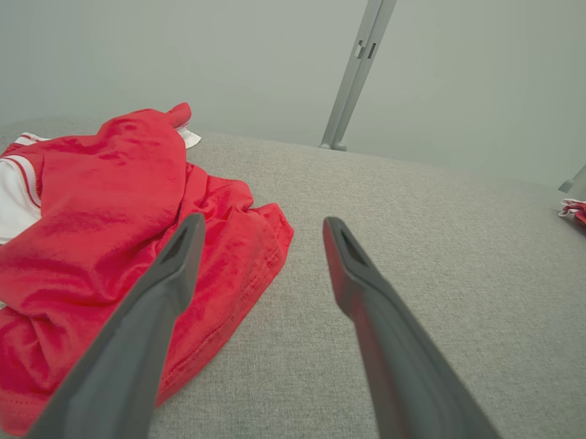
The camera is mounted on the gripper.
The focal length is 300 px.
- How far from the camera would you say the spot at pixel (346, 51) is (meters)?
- 0.674 meters
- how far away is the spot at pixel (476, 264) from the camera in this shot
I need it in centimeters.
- 32.9 centimeters
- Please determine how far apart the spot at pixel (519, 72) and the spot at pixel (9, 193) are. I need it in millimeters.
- 1084 millimeters
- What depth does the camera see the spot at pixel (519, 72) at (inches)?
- 32.2 inches
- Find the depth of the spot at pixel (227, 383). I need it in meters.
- 0.183 meters
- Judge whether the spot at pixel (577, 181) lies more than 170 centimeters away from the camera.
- No
